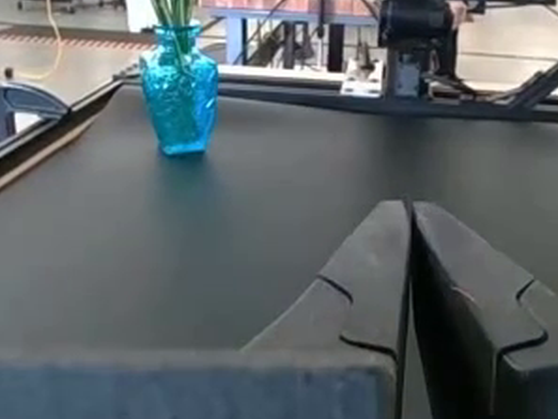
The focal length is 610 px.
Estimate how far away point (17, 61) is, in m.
3.834
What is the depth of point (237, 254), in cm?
44.3
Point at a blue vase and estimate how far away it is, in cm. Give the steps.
Location: (179, 72)
Endpoints: (172, 26), (190, 153)
Span in pixels = √((190 - 172)² + (153 - 26)²) = 128 px
True span ≈ 12.6 cm
Distance = focal length · true span / span in pixels = 610 · 12.6 / 128 = 60.0 cm
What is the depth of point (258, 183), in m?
0.555
